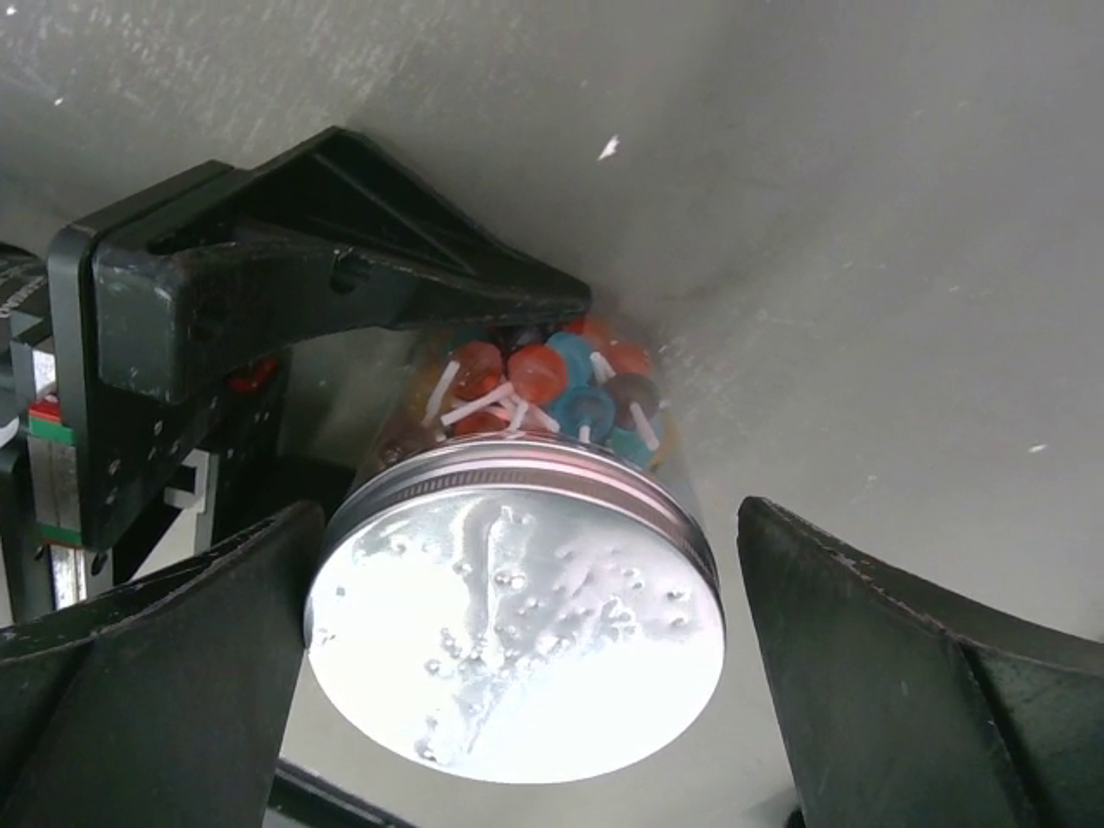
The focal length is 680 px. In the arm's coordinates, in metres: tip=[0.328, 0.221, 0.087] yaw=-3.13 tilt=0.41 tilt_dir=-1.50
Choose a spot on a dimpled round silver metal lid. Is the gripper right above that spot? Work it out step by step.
Dimpled round silver metal lid: at (514, 620)
Going straight down, the gripper lands at: (535, 511)
Gap right in the picture: about -0.003 m
Gap up in the picture: about -0.007 m
Picture right, in the arm's axes = (cos(yaw), sin(yaw)) = (cos(-3.13), sin(-3.13)) = (-1.000, -0.012)
Picture up, in the arm's axes = (-sin(yaw), cos(yaw)) = (0.012, -1.000)
Move = gap right * picture right + gap up * picture up = -0.003 * (-1.000, -0.012) + (-0.007) * (0.012, -1.000) = (0.003, 0.007) m
New position = tip + move = (0.328, 0.221) + (0.003, 0.007) = (0.331, 0.228) m
Distance to move = sqrt(0.003^2 + 0.007^2) = 0.008 m
Lined up (within 0.02 m)? 0.008 < 0.02, so yes
